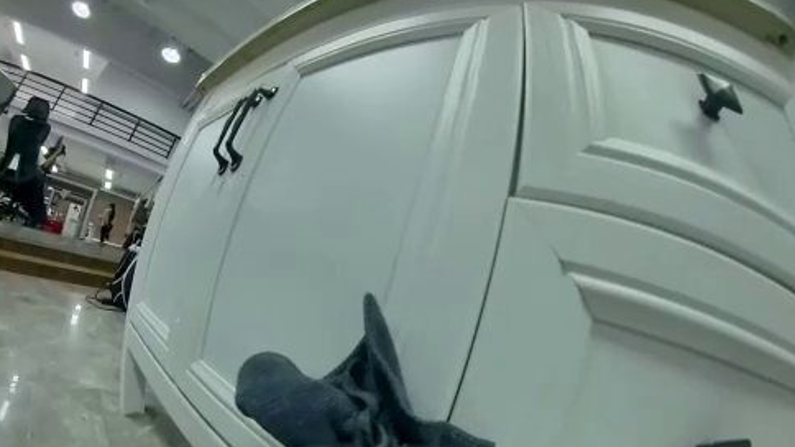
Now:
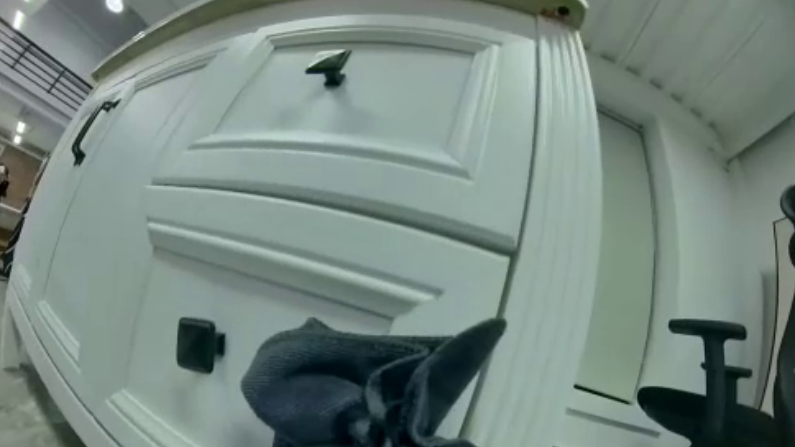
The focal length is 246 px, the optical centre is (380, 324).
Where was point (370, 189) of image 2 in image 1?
out of view
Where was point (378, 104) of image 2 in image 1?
out of view
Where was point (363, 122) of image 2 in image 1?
out of view
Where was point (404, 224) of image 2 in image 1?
out of view
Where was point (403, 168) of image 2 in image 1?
out of view
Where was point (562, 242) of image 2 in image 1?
out of view
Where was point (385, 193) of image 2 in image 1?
out of view
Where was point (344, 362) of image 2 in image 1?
moved
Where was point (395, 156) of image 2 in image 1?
out of view
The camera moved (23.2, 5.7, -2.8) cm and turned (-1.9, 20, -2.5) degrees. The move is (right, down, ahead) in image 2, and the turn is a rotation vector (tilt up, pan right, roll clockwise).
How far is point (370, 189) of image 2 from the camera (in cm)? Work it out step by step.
Match in image 1: out of view, so can't triangulate
Depth ≈ 12.6 cm
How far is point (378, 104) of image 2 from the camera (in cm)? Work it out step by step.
Match in image 1: out of view, so can't triangulate
Depth ≈ 13.5 cm
